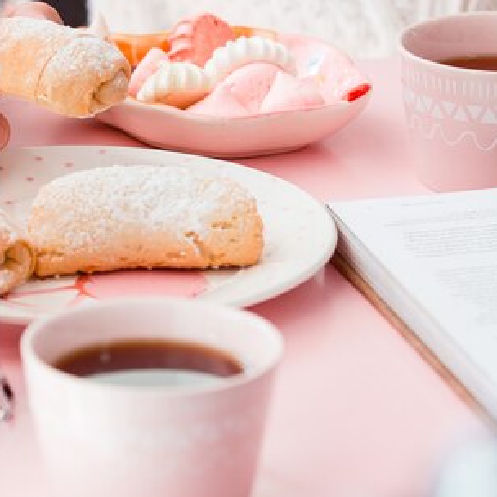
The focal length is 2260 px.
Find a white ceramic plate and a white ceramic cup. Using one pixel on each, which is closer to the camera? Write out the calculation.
White ceramic plate: at (226, 285), depth ~ 101.6 cm
White ceramic cup: at (149, 425), depth ~ 81.8 cm
Compare the depths: 81.8 < 101.6
Closer: white ceramic cup
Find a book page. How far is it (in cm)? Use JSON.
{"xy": [455, 283], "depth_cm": 100.5}
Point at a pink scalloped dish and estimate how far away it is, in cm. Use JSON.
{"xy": [236, 89], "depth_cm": 120.3}
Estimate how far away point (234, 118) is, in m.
1.164
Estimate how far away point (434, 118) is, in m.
1.137
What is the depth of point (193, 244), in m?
1.024
